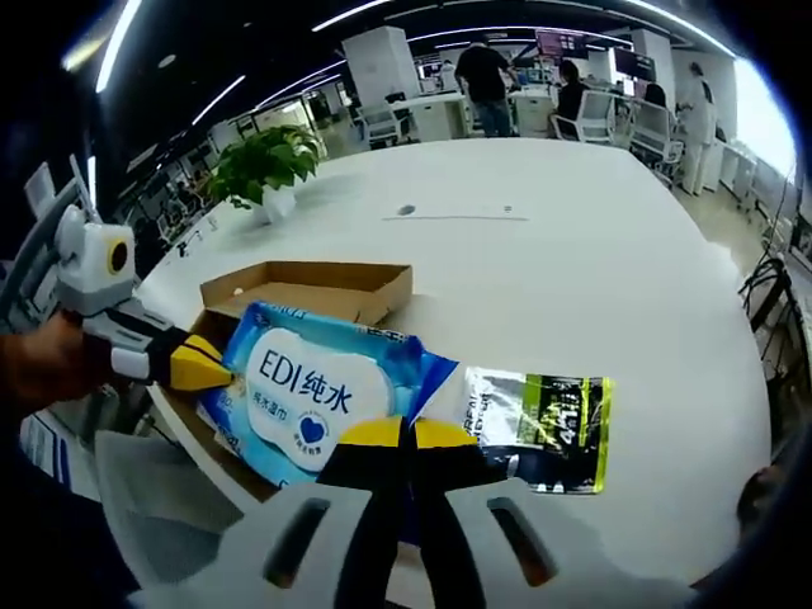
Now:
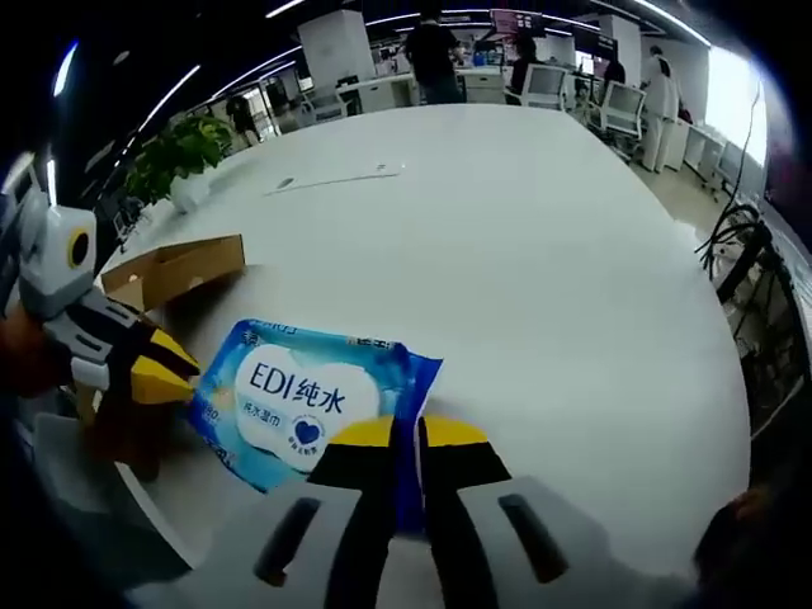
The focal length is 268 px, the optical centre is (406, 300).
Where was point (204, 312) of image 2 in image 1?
hidden
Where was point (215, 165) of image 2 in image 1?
[304, 179]
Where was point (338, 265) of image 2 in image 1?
[514, 305]
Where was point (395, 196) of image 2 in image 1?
[535, 242]
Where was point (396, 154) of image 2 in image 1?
[512, 195]
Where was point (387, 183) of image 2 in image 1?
[521, 227]
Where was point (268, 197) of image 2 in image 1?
[390, 222]
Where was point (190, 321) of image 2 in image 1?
hidden
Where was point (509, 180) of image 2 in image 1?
[615, 235]
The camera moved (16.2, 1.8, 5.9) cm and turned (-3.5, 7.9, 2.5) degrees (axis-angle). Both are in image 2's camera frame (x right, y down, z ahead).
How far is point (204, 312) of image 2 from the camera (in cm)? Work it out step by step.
Same point in image 1: hidden, so can't triangulate
Depth by eye: about 27.3 cm
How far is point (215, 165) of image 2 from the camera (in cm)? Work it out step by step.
Same point in image 1: (304, 179)
Lens distortion: too large to triangulate
Depth by eye: about 59.0 cm
